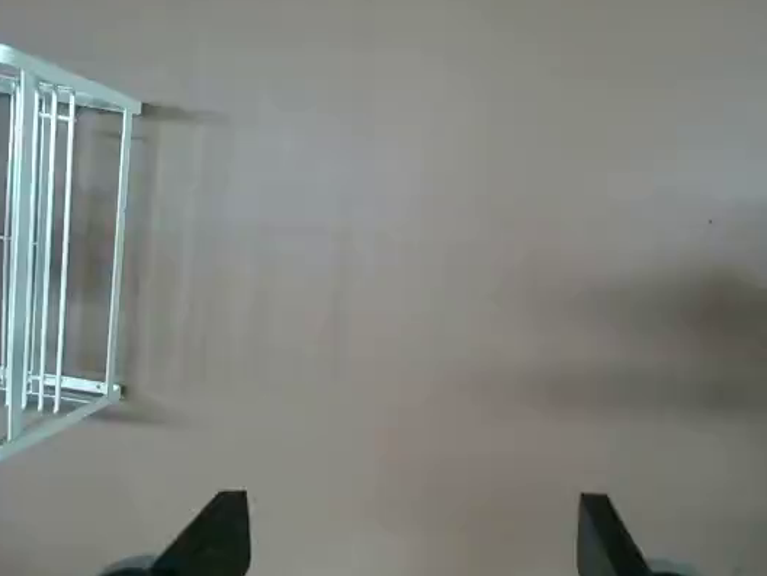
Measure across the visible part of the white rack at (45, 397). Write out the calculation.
True size ≈ 31.2 cm
Opposite edges: (60, 69), (60, 429)
Size in the image = 429 - 69 = 360 px
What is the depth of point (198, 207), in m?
0.584
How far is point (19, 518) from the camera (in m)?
0.633
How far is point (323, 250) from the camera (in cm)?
58.9
